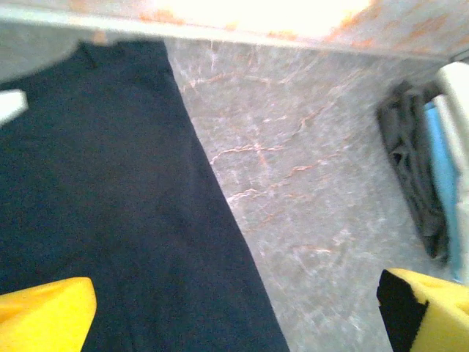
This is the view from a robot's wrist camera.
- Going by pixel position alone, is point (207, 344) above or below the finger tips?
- below
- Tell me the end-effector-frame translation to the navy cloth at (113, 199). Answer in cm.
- left 8.7 centimeters, then down 3.2 centimeters, then forward 10.6 centimeters
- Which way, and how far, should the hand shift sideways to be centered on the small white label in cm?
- left 14.4 centimeters
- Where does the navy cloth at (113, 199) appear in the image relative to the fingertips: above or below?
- above
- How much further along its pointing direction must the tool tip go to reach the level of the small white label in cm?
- 11.6 centimeters
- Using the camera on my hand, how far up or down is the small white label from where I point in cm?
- up 3.4 centimeters
